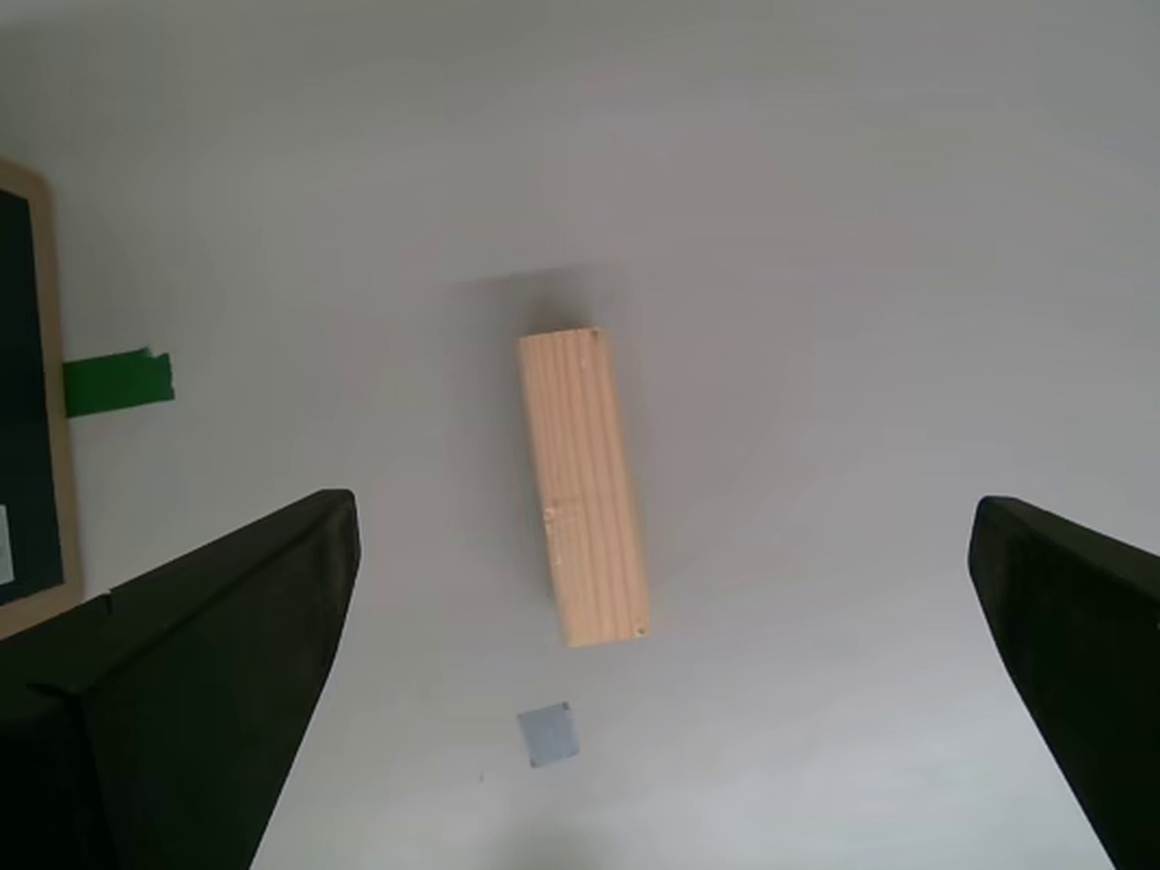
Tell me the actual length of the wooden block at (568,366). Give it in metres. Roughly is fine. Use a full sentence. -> In the real world, the longest dimension of the wooden block at (568,366) is about 0.12 metres.
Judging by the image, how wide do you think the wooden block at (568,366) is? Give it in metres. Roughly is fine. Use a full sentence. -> The real width of the wooden block at (568,366) is roughly 0.04 metres.
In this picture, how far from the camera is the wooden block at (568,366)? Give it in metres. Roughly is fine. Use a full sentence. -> From the look of it, the wooden block at (568,366) is 0.33 metres from the camera.
